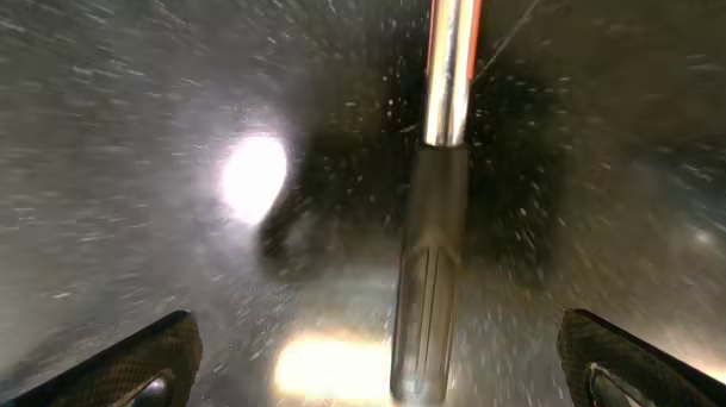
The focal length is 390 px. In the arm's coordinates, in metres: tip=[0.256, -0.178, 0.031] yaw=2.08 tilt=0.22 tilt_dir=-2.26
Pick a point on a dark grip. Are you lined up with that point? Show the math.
Dark grip: at (426, 265)
Spot straight below the gripper: (387, 273)
Gap right in the picture ≈ 0.012 m
Gap up in the picture ≈ 0.011 m
Picture right, in the arm's axes = (cos(yaw), sin(yaw)) = (cos(2.08), sin(2.08)) = (-0.487, 0.873)
Picture up, in the arm's axes = (-sin(yaw), cos(yaw)) = (-0.873, -0.487)
Move = gap right * picture right + gap up * picture up = 0.012 * (-0.487, 0.873) + 0.011 * (-0.873, -0.487) = (-0.015, 0.005) m
Goal = tip + move = (0.256, -0.178) + (-0.015, 0.005) = (0.241, -0.173) m
Length of the move = sqrt((-0.015)^2 + 0.005^2) = 0.016 m
Lined up (within 0.02 m)? 0.016 < 0.02, so yes
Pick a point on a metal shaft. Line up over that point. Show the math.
Metal shaft: at (451, 62)
Spot straight below the gripper: (387, 273)
Gap right in the picture ≈ 0.014 m
Gap up in the picture ≈ 0.062 m
Picture right, in the arm's axes = (cos(yaw), sin(yaw)) = (cos(2.08), sin(2.08)) = (-0.487, 0.873)
Picture up, in the arm's axes = (-sin(yaw), cos(yaw)) = (-0.873, -0.487)
Move = gap right * picture right + gap up * picture up = 0.014 * (-0.487, 0.873) + 0.062 * (-0.873, -0.487) = (-0.061, -0.018) m
Goal = tip + move = (0.256, -0.178) + (-0.061, -0.018) = (0.195, -0.196) m
Length of the move = sqrt((-0.061)^2 + (-0.018)^2) = 0.064 m
Lined up already (within 0.02 m)? 0.064 >= 0.02, so no
